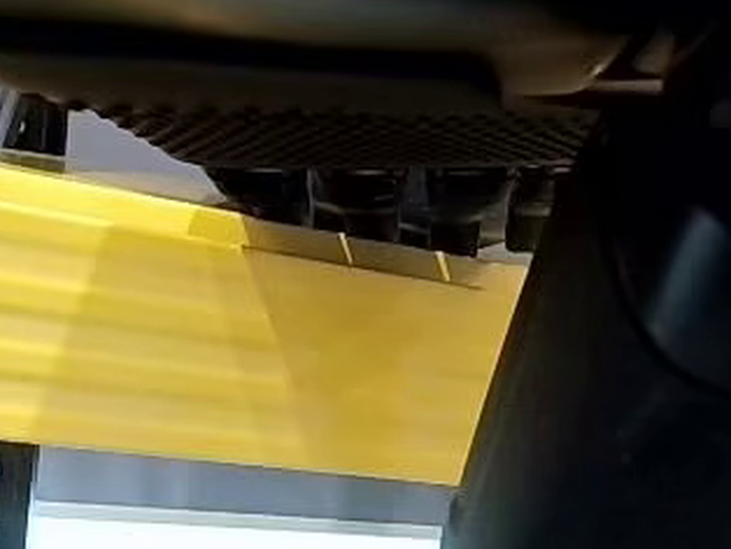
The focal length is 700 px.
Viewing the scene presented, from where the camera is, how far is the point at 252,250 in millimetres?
124

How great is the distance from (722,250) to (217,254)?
9.1 cm

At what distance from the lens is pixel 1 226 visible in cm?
12.3

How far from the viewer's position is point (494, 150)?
78 mm

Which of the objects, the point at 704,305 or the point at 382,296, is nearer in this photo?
the point at 704,305

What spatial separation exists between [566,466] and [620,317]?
15 millimetres

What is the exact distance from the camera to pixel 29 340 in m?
0.127

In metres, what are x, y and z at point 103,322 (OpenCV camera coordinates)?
(-0.045, 0.009, 0.127)

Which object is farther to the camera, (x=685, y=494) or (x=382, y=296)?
(x=382, y=296)

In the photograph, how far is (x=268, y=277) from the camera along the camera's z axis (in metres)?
0.125

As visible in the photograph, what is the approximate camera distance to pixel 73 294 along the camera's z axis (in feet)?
0.412

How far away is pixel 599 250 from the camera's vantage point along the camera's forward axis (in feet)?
0.193

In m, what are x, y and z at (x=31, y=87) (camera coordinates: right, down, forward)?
(-0.029, -0.016, 0.065)

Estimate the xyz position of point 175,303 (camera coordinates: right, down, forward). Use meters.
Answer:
(-0.033, 0.005, 0.126)

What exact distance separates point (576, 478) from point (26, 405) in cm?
10.6

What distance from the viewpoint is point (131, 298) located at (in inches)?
4.95

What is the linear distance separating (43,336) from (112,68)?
80 millimetres

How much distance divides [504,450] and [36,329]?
0.299 feet

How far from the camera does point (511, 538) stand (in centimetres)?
6.8

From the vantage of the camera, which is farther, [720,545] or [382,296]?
[382,296]
